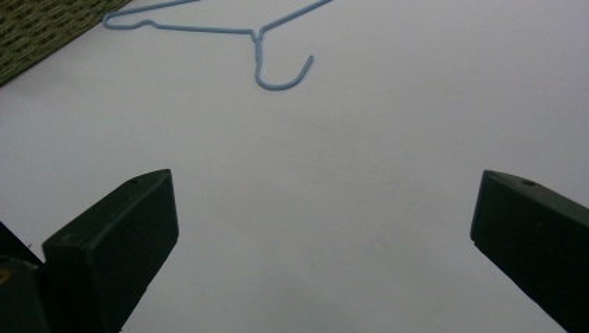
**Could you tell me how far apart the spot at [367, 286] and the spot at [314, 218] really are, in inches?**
Approx. 2.2in

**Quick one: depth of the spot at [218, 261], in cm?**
Approx. 20.6cm

